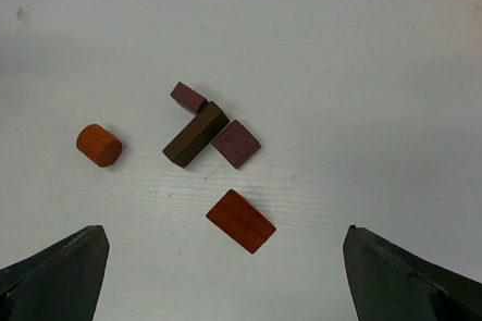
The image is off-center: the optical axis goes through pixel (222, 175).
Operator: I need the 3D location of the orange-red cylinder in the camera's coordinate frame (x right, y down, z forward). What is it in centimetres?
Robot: (-10.7, -2.6, 37.0)
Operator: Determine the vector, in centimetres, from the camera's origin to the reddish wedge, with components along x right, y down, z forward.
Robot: (1.4, 3.7, 33.6)
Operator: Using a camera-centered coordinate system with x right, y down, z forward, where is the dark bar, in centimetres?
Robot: (-2.2, -3.3, 35.0)
